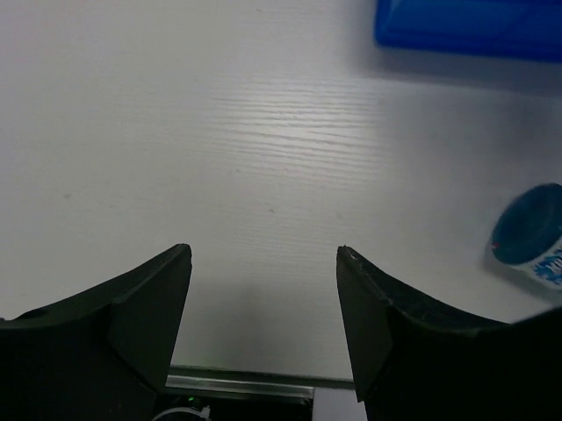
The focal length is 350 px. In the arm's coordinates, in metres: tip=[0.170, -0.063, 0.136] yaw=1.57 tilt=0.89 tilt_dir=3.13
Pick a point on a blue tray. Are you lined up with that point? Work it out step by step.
Blue tray: pixel (512, 28)
Where the gripper would land, going straight down: (267, 235)
Error right in the picture ≈ 0.164 m
Error up in the picture ≈ 0.141 m
Picture right, in the arm's axes = (cos(yaw), sin(yaw)) = (cos(1.57), sin(1.57)) = (0.001, 1.000)
Picture up, in the arm's axes = (-sin(yaw), cos(yaw)) = (-1.000, 0.001)
Move = error right · picture right + error up · picture up = 0.164 · (0.001, 1.000) + 0.141 · (-1.000, 0.001) = (-0.141, 0.164) m
Goal = tip + move = (0.170, -0.063) + (-0.141, 0.164) = (0.029, 0.101) m
Distance to move = √((-0.141)² + 0.164²) = 0.216 m
Lined up (within 0.02 m)? 0.216 ≥ 0.02, so no
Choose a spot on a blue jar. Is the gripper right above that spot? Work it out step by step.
Blue jar: pixel (528, 231)
Where the gripper would land, going straight down: (267, 235)
Error right in the picture ≈ 0.177 m
Error up in the picture ≈ 0.005 m
Picture right, in the arm's axes = (cos(yaw), sin(yaw)) = (cos(1.57), sin(1.57)) = (0.001, 1.000)
Picture up, in the arm's axes = (-sin(yaw), cos(yaw)) = (-1.000, 0.001)
Move = error right · picture right + error up · picture up = 0.177 · (0.001, 1.000) + 0.005 · (-1.000, 0.001) = (-0.005, 0.177) m
Goal = tip + move = (0.170, -0.063) + (-0.005, 0.177) = (0.165, 0.114) m
Distance to move = √((-0.005)² + 0.177²) = 0.177 m
Lined up (within 0.02 m)? 0.177 ≥ 0.02, so no
